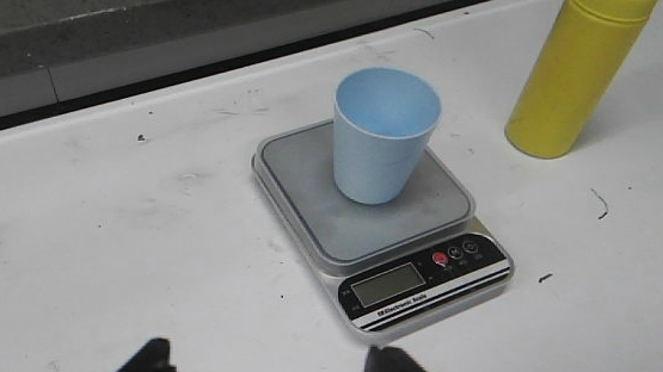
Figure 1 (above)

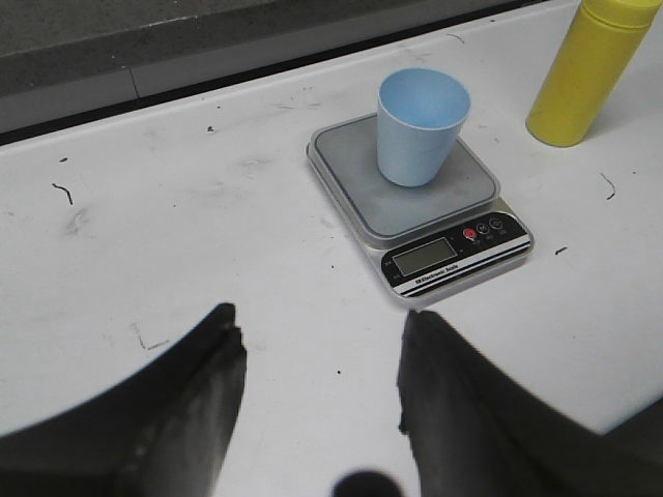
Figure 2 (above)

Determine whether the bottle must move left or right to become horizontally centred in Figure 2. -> left
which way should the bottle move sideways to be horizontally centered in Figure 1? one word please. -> left
